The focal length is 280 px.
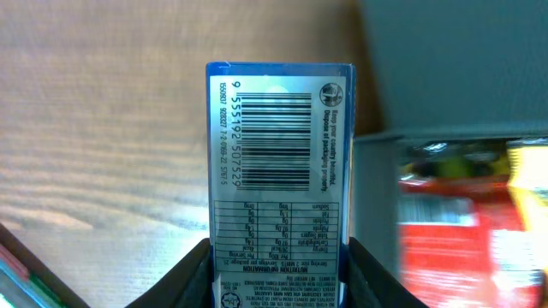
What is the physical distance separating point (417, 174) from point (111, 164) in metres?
0.227

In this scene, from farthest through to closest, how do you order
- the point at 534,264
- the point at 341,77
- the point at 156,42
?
1. the point at 156,42
2. the point at 534,264
3. the point at 341,77

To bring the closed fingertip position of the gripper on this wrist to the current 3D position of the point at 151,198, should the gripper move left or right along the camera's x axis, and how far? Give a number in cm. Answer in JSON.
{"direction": "left", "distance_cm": 9.9}

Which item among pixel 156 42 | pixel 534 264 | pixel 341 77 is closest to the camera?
pixel 341 77

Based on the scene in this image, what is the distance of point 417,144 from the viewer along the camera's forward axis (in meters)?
0.177

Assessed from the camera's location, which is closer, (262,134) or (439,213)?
(262,134)

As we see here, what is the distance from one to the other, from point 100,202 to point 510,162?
0.940ft

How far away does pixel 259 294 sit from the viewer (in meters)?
0.080

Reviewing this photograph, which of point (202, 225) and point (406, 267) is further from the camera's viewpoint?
point (202, 225)

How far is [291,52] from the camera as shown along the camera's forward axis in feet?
0.699

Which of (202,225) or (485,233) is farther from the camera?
(202,225)

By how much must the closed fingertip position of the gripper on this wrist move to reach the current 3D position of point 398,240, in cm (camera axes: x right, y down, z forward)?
(7.4, 1.8, 7.0)

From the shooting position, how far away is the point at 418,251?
0.534 ft

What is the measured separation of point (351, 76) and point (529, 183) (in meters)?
0.150

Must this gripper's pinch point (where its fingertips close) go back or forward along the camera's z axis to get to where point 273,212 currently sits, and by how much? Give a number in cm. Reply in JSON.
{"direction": "back", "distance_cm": 1.8}

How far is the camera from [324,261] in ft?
0.257

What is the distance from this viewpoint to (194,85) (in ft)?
0.712

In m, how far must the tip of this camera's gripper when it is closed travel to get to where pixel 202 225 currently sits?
0.140

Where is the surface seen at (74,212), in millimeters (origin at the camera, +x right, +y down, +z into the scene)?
(-164, 48, 225)

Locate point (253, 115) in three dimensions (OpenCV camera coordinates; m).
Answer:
(-0.006, -0.011, 0.075)

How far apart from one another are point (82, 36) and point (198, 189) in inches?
6.04

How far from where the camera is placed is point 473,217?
0.521 feet

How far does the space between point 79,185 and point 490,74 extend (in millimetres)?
289

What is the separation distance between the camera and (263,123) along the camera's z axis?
2.95 inches

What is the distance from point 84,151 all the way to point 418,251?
0.831ft

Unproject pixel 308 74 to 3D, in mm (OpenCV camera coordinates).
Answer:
(9, -21, 73)

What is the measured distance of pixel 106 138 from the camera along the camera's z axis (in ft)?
0.727
